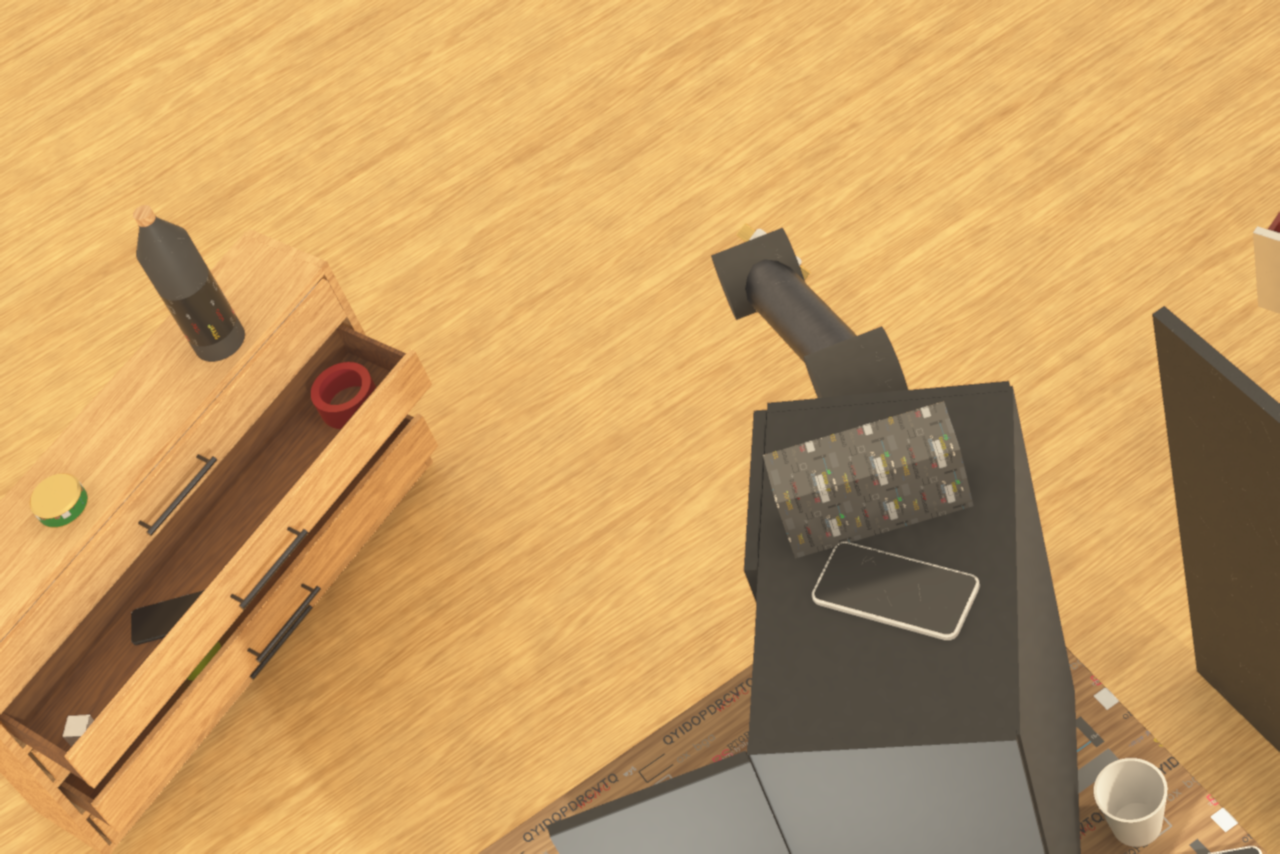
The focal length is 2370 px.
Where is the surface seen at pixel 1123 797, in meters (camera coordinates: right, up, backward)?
(0.555, -0.425, -2.725)

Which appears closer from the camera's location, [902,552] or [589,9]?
[902,552]

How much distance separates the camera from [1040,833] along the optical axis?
229.4cm

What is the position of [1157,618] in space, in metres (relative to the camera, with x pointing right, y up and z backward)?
(0.817, -0.302, -3.746)

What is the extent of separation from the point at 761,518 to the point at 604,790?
68.2 cm

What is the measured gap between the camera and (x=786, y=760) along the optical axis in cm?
220.8

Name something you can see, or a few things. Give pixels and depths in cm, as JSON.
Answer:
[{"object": "cup", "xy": [1132, 800], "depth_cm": 273.1}, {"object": "phone", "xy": [896, 590], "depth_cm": 226.6}]

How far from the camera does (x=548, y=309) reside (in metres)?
4.47

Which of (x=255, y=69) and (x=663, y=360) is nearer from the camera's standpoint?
(x=663, y=360)

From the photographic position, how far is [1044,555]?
258.5 cm

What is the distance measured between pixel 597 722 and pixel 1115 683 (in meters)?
0.84

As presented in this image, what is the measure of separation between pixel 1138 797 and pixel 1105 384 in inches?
56.28

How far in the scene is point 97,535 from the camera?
367.1 cm

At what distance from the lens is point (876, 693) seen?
221.2cm

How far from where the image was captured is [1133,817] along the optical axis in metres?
2.72

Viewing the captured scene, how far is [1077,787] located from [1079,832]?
56 mm

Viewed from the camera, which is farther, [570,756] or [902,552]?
[570,756]

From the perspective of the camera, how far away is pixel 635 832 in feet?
7.34
